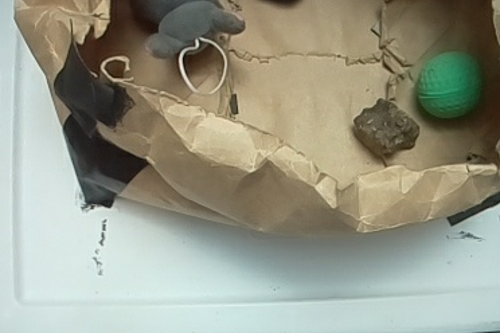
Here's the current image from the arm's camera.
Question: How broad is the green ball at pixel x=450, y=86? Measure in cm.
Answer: around 3.9 centimetres

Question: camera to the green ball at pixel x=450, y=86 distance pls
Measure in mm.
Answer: around 265 millimetres

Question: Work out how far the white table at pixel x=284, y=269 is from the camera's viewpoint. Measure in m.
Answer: around 0.288 metres

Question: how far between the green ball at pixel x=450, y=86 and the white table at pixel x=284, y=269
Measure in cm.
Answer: around 15.3 centimetres

